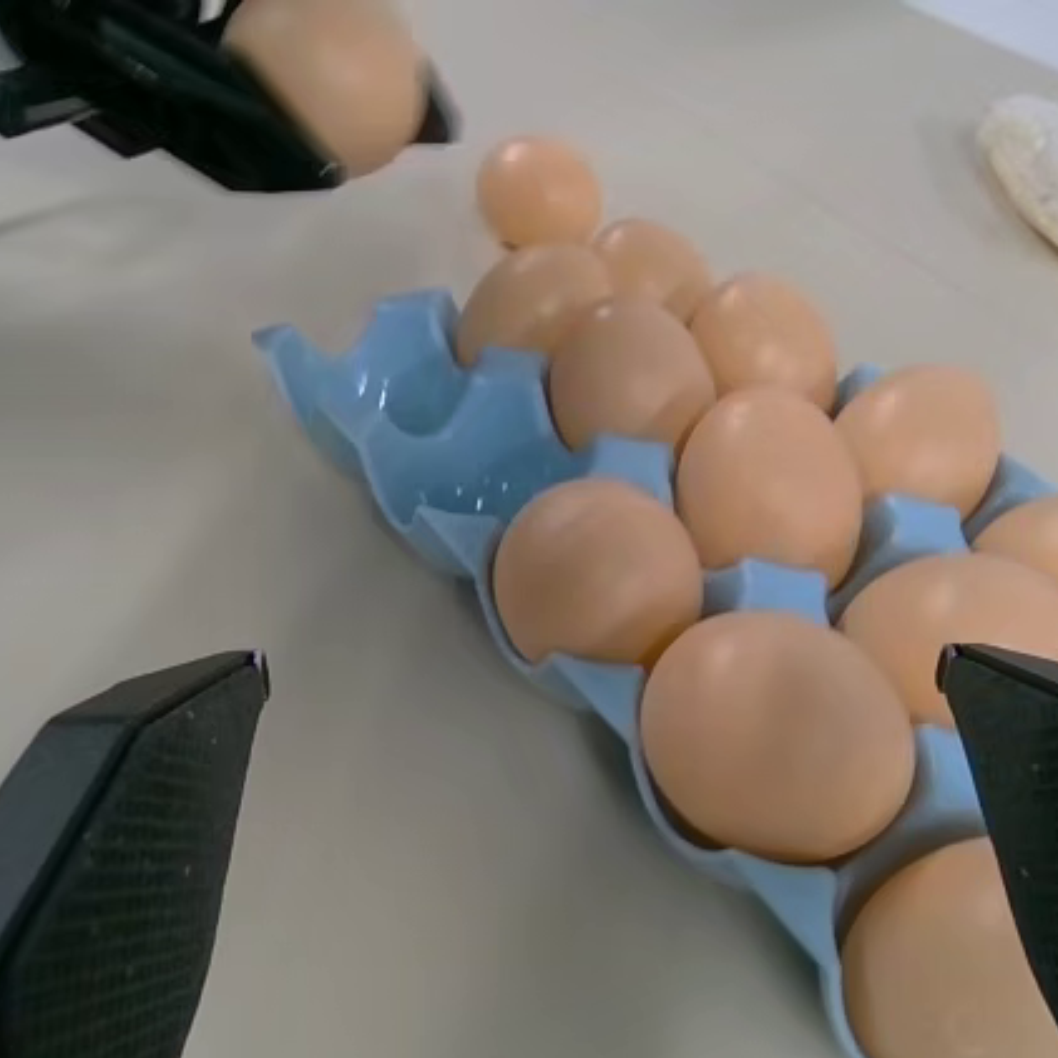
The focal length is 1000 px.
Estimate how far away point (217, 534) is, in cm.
24.2
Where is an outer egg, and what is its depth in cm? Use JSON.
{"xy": [951, 1016], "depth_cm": 14.8}
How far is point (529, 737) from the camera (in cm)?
21.1
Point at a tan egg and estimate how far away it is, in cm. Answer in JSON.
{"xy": [777, 740], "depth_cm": 16.2}
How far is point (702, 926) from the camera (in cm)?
18.4
